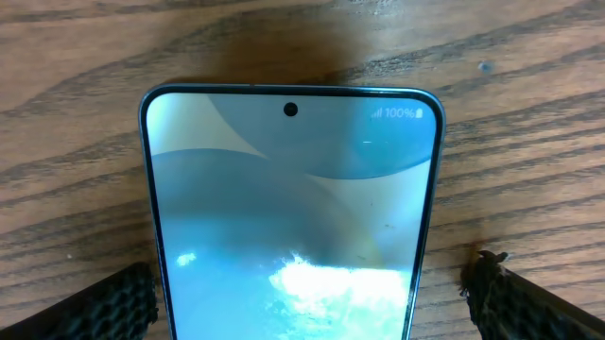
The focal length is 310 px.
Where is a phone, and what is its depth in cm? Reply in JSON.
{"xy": [290, 168], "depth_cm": 7.9}
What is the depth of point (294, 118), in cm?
7.5
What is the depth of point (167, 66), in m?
0.079
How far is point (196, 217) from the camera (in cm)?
8.4
